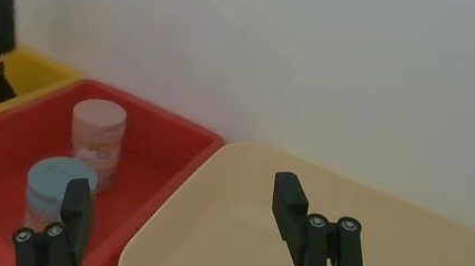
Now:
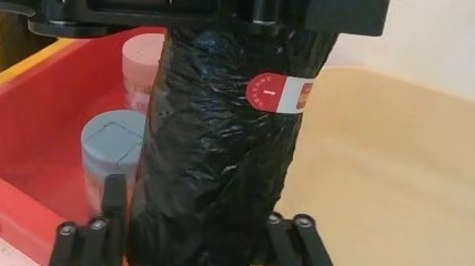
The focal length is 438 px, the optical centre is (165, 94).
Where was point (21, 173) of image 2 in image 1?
out of view
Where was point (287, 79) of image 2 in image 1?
moved
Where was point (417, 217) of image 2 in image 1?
out of view
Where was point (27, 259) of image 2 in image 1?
out of view
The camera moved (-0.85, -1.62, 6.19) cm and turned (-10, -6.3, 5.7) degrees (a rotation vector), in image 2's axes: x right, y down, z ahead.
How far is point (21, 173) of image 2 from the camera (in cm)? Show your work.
Same point in image 1: out of view, so can't triangulate
Depth by eye ~ 34.2 cm
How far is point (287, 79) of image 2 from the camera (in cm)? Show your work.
Same point in image 1: it moved, so can't triangulate
Depth by eye ~ 9.6 cm
